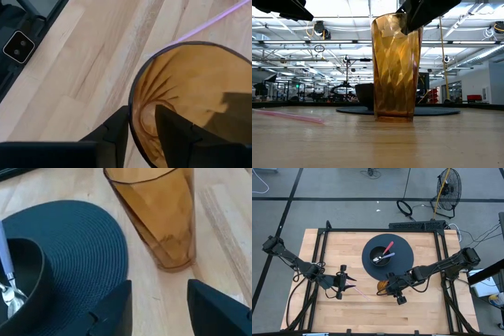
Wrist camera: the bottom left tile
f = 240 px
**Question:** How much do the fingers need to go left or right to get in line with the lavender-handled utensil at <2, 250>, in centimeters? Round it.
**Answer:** Left by 19 centimeters

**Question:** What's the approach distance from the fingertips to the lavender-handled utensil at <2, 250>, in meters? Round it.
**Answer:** 0.21 meters

